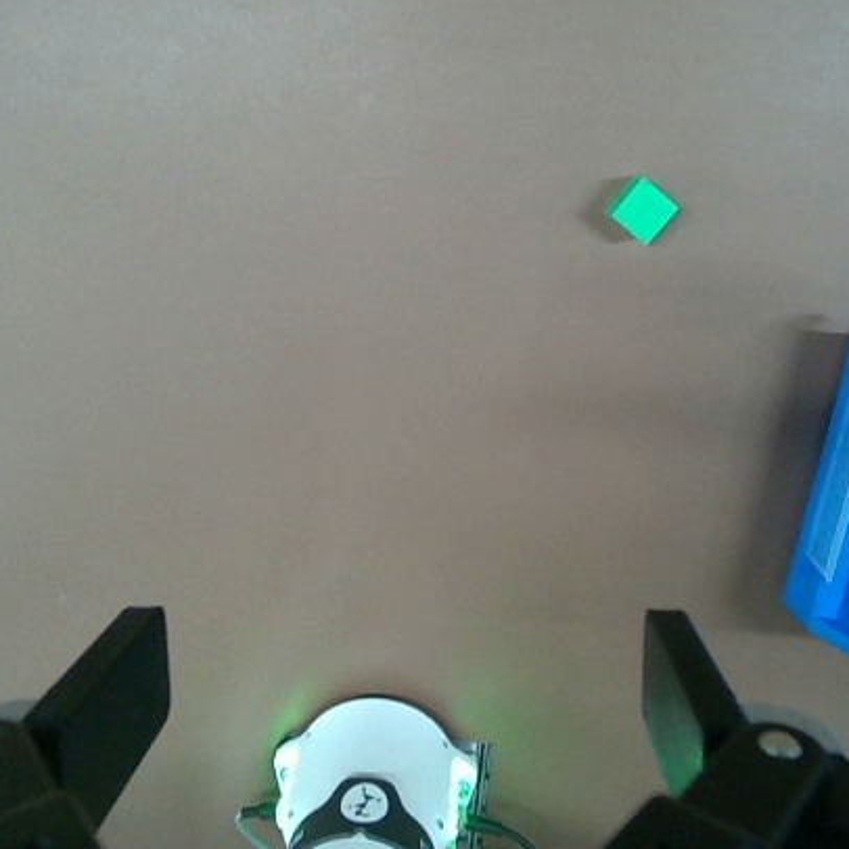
1. Does a 0.08 metres opening suffice to grasp the green cube at (643, 212) across its width?
Yep
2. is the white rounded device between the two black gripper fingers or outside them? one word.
between
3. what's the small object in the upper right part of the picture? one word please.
cube
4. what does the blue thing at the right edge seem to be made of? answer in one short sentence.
it looks like it's made of plastic.
